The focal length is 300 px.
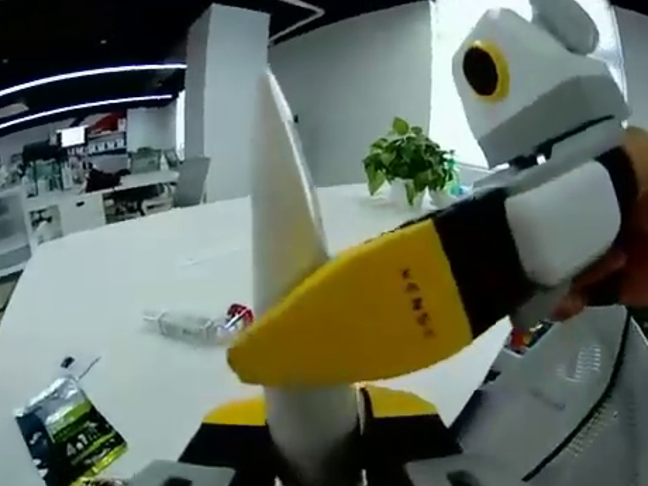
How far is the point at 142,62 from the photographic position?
3513 mm

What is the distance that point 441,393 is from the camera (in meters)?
0.290

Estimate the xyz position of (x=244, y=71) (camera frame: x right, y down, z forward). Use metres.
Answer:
(-0.846, -1.859, 2.738)

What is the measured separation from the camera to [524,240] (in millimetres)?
50

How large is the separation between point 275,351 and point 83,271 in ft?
2.479

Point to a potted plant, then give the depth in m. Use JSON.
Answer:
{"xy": [407, 164], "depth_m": 1.040}

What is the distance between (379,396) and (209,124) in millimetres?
3091

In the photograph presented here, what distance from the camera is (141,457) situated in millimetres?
186

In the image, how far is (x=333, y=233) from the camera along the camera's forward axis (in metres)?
0.832

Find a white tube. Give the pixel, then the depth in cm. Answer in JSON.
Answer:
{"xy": [313, 447], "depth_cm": 6.9}

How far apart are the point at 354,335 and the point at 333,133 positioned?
343.5 cm

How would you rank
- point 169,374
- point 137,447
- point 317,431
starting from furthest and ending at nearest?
1. point 169,374
2. point 137,447
3. point 317,431

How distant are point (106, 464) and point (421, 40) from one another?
3.209m

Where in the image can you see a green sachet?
[69, 431]

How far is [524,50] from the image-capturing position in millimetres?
73

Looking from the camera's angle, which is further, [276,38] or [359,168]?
[276,38]

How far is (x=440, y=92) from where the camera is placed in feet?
7.456

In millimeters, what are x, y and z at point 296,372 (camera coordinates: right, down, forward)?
(-5, 26, 55)

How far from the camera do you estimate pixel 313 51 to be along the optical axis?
10.598 ft

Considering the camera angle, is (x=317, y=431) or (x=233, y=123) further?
(x=233, y=123)
